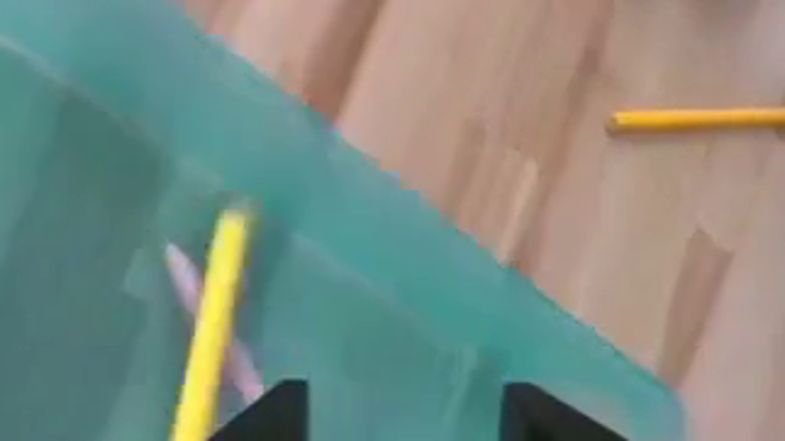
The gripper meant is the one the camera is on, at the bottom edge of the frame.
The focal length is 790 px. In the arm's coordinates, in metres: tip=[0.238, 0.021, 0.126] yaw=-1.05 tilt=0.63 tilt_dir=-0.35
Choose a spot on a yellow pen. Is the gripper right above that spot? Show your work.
Yellow pen: pixel (206, 337)
Going straight down, the gripper lands at: (147, 366)
Gap right in the image ≈ 0.017 m
Gap up in the image ≈ 0.009 m
Image right, in the arm's axes = (cos(yaw), sin(yaw)) = (cos(-1.05), sin(-1.05)) = (0.498, -0.867)
Image up, in the arm's axes = (-sin(yaw), cos(yaw)) = (0.867, 0.498)
Move = gap right · image right + gap up · image up = 0.017 · (0.498, -0.867) + 0.009 · (0.867, 0.498) = (0.016, -0.010) m
Target = tip + move = (0.238, 0.021) + (0.016, -0.010) = (0.254, 0.011) m
Length of the move = √(0.016² + (-0.010)²) = 0.019 m
Lined up (within 0.02 m)? 0.019 < 0.02, so yes
